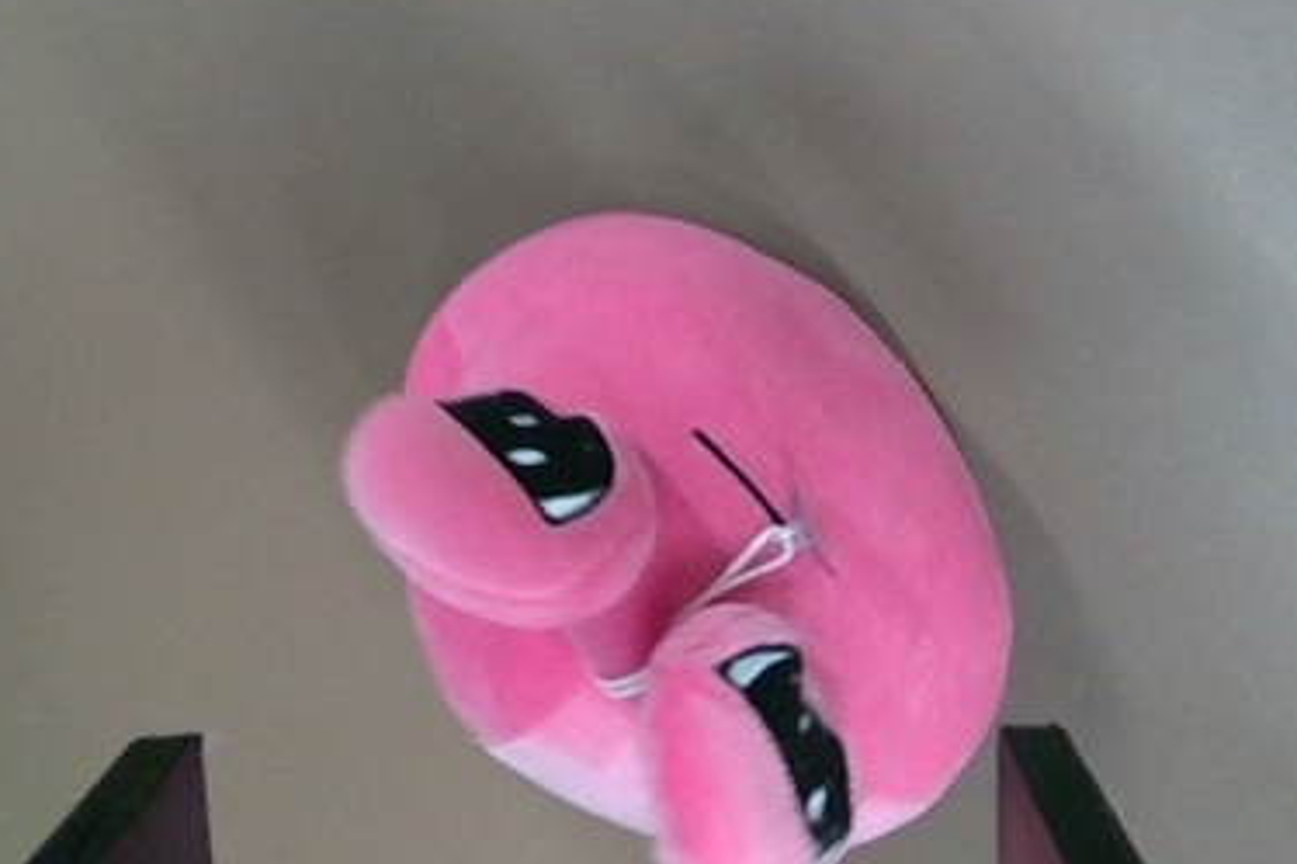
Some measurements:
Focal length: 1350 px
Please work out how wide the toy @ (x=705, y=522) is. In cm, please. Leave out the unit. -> 18.3
